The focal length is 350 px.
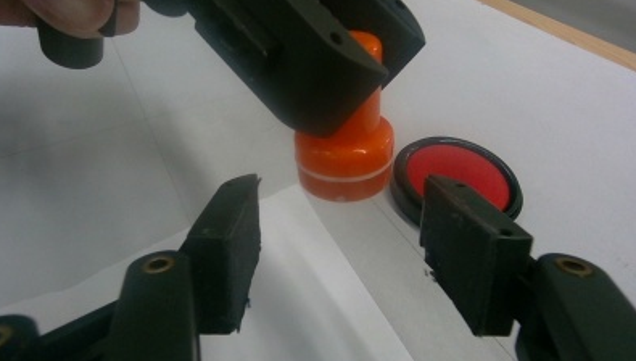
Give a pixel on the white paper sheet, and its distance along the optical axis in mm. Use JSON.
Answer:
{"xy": [300, 298], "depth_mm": 154}

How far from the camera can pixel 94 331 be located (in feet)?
0.20

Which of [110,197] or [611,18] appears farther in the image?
[611,18]

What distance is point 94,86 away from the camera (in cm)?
25.0

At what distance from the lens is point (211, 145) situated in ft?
0.71

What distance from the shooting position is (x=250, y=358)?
136 millimetres

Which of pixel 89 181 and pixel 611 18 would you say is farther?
pixel 611 18

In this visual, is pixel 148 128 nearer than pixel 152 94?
Yes

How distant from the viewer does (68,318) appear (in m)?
0.14

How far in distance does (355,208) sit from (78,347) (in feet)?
0.47

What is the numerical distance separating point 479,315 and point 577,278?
0.81 inches

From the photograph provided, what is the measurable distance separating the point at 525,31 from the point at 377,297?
33.9cm

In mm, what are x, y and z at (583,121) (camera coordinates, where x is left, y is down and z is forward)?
(-193, -43, 257)

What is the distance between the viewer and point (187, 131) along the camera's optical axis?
0.22m

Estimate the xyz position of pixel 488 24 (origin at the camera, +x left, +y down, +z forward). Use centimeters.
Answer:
(-17.5, -16.0, 36.2)

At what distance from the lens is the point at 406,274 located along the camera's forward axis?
0.17 meters

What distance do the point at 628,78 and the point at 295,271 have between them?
1.098 feet

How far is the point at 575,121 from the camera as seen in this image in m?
0.26
